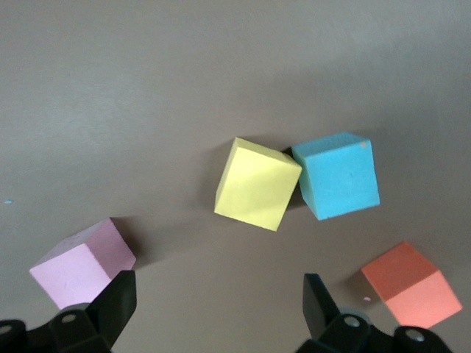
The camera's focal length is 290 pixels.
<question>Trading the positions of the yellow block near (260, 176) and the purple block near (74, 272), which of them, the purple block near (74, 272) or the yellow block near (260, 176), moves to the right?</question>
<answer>the purple block</answer>
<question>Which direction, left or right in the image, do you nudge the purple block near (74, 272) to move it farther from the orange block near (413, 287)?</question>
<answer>left</answer>
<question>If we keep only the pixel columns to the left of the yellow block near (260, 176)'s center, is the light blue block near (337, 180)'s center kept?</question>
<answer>no</answer>
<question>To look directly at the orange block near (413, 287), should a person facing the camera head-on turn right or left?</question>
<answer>left</answer>
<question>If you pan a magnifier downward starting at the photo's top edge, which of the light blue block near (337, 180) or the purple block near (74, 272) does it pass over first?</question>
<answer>the light blue block</answer>
